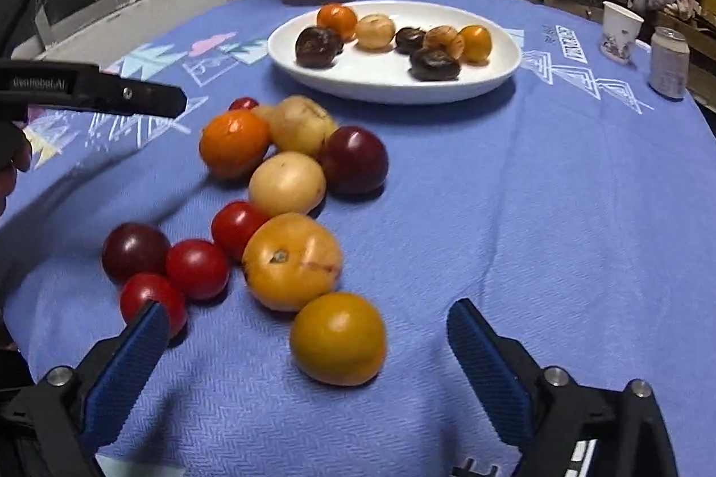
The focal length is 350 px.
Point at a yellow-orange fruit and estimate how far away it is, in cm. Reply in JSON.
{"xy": [338, 337], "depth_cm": 11.5}
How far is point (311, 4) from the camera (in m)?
0.555
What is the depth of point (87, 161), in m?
0.285
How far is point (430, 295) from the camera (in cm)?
15.6
